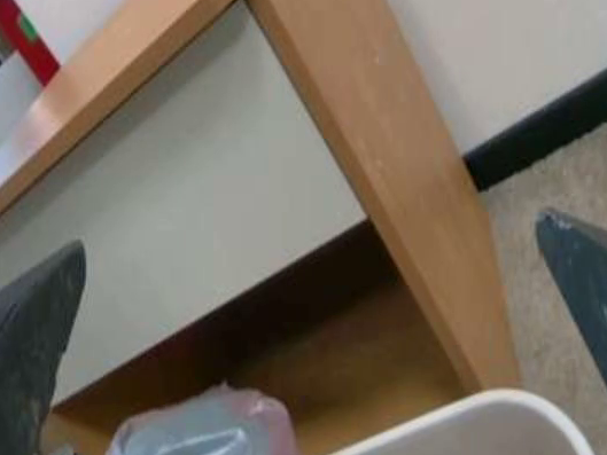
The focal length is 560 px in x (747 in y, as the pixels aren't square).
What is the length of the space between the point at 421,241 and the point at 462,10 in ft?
1.12

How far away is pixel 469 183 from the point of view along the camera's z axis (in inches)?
29.54

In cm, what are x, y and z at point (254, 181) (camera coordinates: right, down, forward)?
(-3.6, -2.5, 40.9)

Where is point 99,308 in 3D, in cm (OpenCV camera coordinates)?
(-18.2, 5.4, 49.4)

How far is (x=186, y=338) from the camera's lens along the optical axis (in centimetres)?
76.6

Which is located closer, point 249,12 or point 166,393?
point 249,12

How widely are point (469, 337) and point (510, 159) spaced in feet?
1.21

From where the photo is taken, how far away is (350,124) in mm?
394

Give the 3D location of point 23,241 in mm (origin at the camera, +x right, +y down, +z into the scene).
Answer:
(-234, 9, 457)

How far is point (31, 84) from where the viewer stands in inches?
41.65

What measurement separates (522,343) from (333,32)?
1.248ft

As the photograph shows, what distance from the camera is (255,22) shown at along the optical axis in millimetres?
342

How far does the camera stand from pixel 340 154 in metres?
0.38

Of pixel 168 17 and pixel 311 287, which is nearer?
pixel 168 17

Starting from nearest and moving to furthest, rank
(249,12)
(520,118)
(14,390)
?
(14,390) → (249,12) → (520,118)

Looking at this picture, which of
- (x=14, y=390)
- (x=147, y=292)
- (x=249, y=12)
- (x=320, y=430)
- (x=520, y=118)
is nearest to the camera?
(x=14, y=390)

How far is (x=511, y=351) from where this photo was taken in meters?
0.63

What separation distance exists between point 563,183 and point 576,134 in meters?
0.06

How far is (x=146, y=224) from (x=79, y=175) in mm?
58

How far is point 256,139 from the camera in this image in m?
0.39

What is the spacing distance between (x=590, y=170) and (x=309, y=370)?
16.16 inches

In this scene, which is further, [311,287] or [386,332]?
[311,287]

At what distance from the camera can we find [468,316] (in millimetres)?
511
